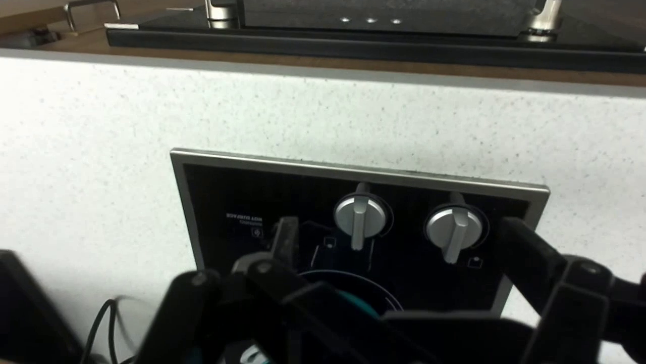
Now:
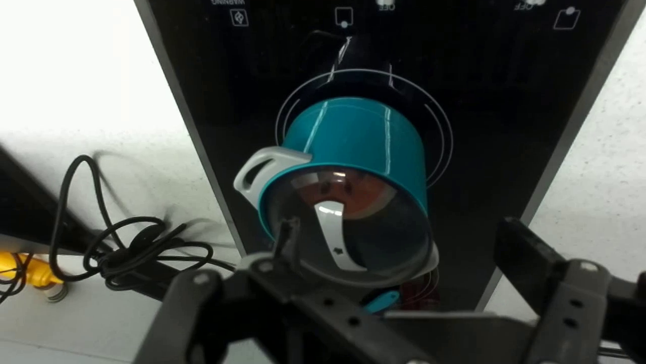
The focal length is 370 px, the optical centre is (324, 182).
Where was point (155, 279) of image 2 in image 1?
out of view
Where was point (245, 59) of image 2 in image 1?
hidden
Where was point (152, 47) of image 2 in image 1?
[189, 238]
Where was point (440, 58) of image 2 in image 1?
[395, 272]
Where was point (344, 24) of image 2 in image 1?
[329, 245]
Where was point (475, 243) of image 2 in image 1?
out of view
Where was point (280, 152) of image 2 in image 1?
hidden
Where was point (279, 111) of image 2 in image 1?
hidden
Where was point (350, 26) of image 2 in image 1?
[333, 247]
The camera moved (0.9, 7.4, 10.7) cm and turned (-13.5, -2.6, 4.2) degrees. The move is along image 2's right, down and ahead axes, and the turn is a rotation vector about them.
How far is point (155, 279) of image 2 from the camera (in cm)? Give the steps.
Same point in image 1: out of view, so can't triangulate
Depth by eye ≈ 50.8 cm
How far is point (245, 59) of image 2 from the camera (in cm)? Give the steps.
Same point in image 1: hidden, so can't triangulate
Depth by eye ≈ 25.9 cm
